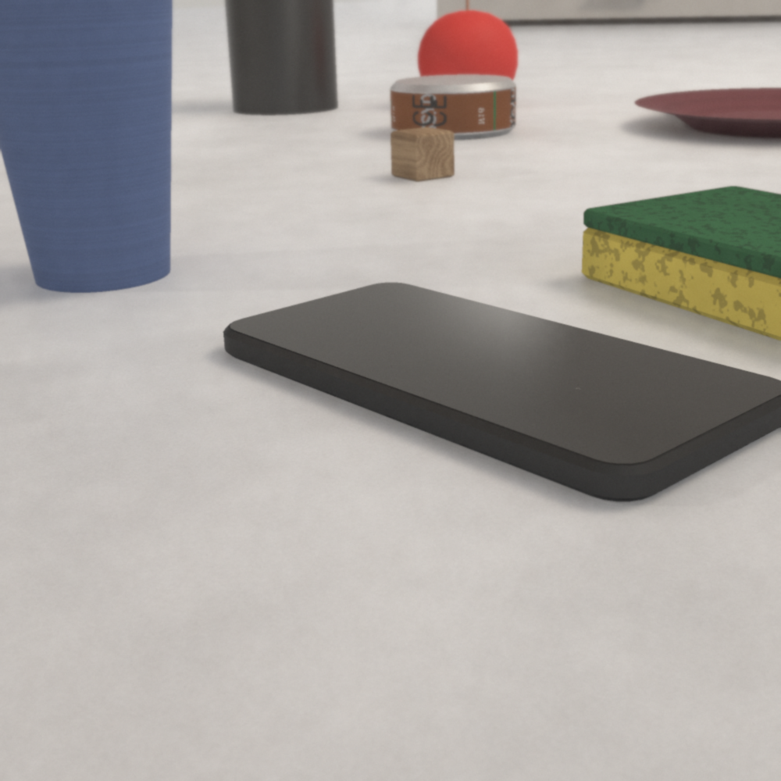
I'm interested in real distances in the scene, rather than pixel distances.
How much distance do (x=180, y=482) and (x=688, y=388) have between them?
0.119 metres

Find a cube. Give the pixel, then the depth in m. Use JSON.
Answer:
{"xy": [422, 154], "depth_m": 0.567}

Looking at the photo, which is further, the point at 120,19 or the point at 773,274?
the point at 120,19

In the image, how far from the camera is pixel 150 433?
0.261 meters

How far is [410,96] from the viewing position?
0.711 m

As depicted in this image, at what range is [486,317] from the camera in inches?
12.37

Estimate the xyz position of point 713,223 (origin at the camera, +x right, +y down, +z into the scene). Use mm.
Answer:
(103, -53, 348)

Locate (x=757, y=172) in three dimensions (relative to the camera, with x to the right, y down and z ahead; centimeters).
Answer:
(19.2, -11.4, 57.1)

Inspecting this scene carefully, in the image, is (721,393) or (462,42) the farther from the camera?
(462,42)

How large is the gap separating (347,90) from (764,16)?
137.0cm

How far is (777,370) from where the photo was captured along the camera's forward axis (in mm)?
290

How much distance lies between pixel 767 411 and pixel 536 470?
57 mm

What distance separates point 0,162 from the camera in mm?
678

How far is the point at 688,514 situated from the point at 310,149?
1.712 ft

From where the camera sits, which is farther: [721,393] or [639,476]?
[721,393]

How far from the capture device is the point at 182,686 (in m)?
0.167

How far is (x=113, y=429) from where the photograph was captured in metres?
0.265

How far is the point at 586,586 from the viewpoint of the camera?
191mm

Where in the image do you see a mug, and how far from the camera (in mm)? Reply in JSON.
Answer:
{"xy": [282, 56], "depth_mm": 860}
